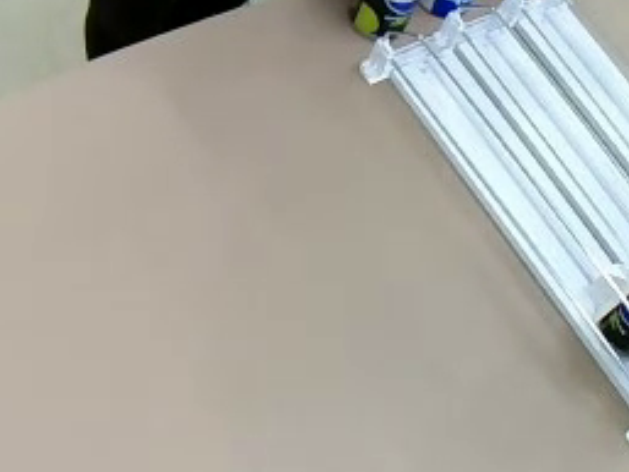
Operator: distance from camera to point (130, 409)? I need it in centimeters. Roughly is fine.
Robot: Somewhere near 56 centimeters.
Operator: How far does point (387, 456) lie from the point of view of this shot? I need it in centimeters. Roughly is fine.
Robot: Maybe 59 centimeters.
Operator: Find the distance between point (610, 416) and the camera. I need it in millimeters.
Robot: 634 millimeters, roughly.
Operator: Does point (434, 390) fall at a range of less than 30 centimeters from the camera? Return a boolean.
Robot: false
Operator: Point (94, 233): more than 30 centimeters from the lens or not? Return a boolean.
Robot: true
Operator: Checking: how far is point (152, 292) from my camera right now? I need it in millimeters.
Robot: Looks like 600 millimeters.
